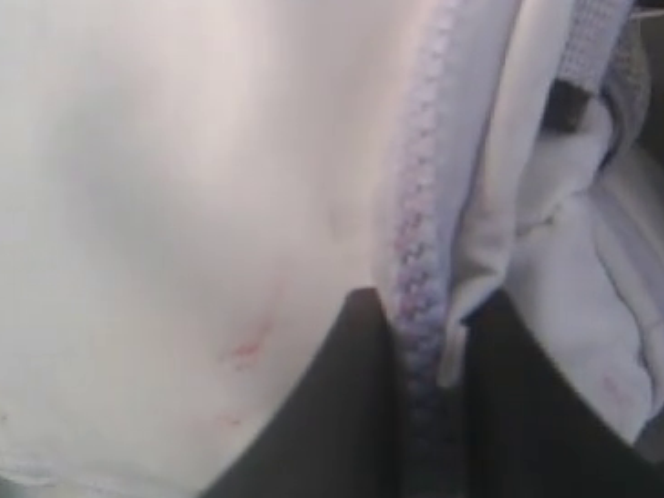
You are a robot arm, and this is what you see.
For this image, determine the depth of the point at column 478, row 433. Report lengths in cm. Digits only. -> 9.8
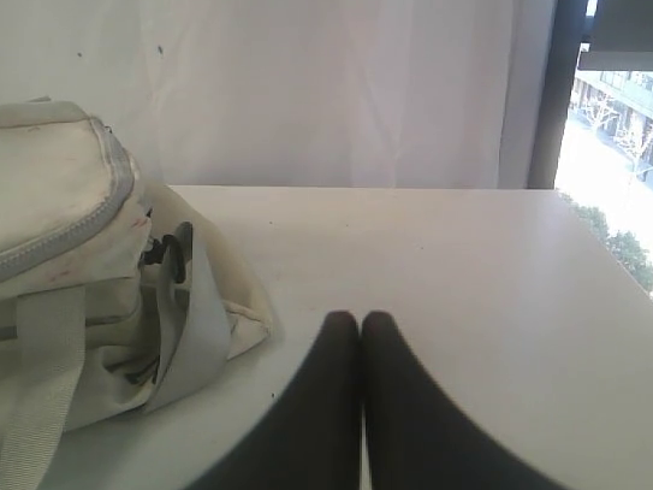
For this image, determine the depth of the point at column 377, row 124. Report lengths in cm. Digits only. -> 77.3
